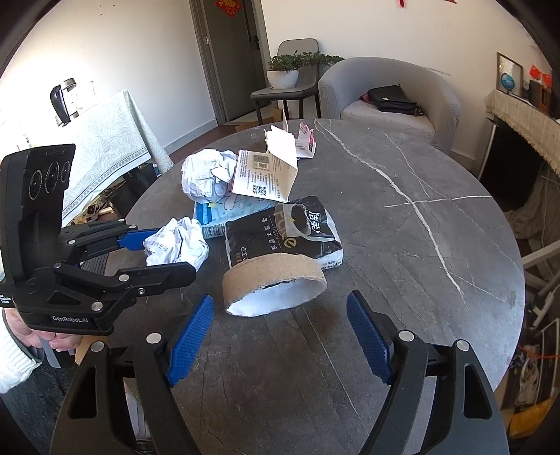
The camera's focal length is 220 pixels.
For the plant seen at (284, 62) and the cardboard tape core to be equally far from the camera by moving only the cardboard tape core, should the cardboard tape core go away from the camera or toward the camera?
Away from the camera
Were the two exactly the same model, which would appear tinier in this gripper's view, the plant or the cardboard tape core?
The plant
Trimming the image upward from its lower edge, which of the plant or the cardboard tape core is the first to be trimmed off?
The cardboard tape core
